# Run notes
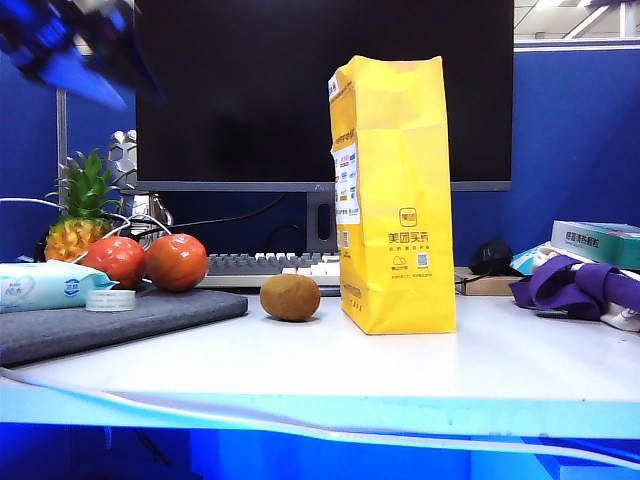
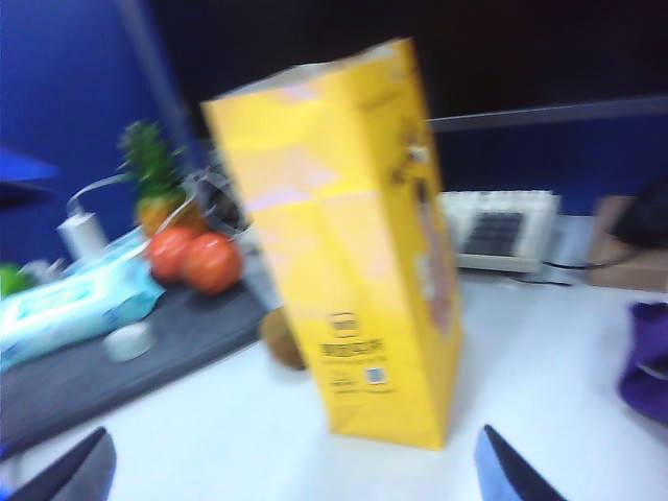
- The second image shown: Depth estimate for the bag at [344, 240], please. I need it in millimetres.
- ~298 millimetres
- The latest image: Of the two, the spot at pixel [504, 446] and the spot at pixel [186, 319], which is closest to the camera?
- The spot at pixel [504, 446]
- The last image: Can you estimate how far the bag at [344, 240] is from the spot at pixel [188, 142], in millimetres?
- ~792 millimetres
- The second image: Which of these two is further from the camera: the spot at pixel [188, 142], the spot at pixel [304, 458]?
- The spot at pixel [188, 142]
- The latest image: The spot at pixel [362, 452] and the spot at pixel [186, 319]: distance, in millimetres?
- ~289 millimetres
